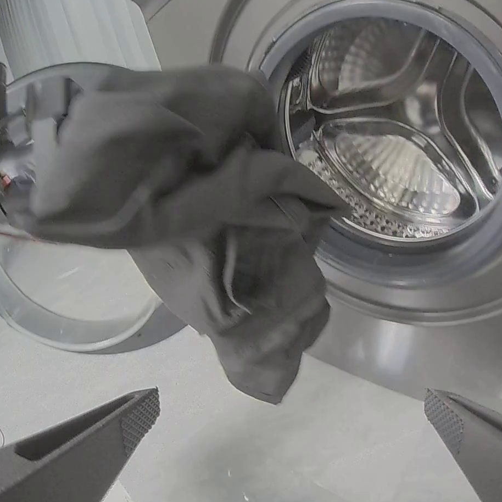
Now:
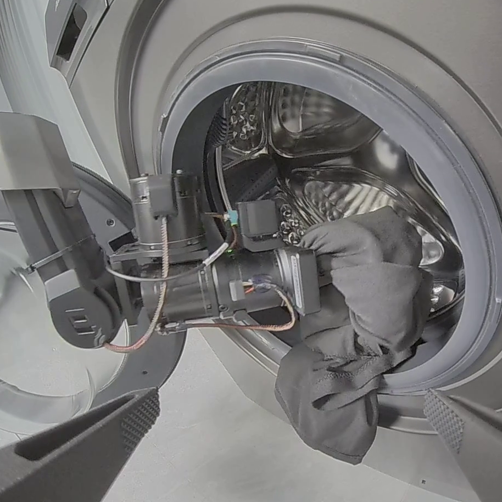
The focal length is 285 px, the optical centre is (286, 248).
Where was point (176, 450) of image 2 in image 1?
[201, 393]
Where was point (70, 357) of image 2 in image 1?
[121, 278]
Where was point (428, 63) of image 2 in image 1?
[486, 17]
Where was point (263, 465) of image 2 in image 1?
[292, 400]
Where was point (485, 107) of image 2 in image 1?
out of view
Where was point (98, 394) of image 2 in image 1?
[145, 317]
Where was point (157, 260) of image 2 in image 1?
moved
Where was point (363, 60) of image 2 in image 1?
[449, 10]
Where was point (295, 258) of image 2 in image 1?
moved
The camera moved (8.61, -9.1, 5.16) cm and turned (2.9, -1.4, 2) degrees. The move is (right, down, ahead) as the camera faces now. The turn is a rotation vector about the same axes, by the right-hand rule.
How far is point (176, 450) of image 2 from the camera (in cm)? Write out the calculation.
In image 1: (201, 393)
Lens distortion: too large to triangulate
Depth by eye: about 56.4 cm
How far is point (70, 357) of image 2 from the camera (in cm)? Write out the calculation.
In image 1: (121, 278)
Lens distortion: too large to triangulate
Depth by eye: about 35.1 cm
